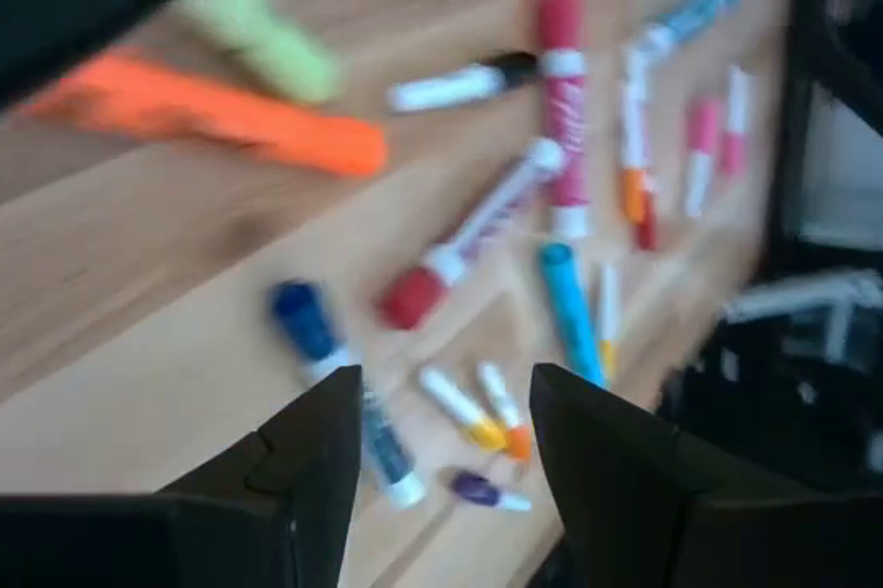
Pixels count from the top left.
If a lamp at the camera lit two equally pale objects, which would get less light, the blue marker @ (300, 316) or the pink marker @ (707, 105)? Return JSON.
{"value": "the pink marker"}

If you nudge a selection box from the pink marker @ (707, 105) to the blue marker @ (300, 316) on this image using arrow keys, do you press left or right? Return JSON.
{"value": "left"}

With the photo rotated by one half turn, is the pink marker @ (707, 105) to the right or left of the blue marker @ (300, 316)? Return JSON.
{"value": "left"}

